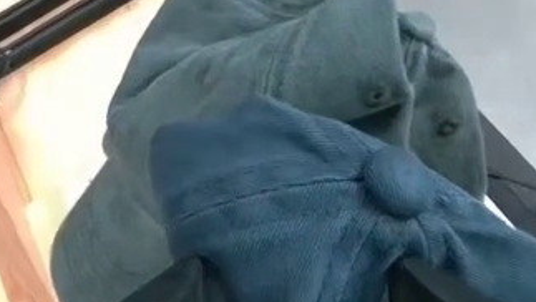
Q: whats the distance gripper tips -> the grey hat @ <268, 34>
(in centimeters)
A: 10.3 centimeters
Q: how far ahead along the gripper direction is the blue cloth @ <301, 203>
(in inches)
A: 0.3 inches
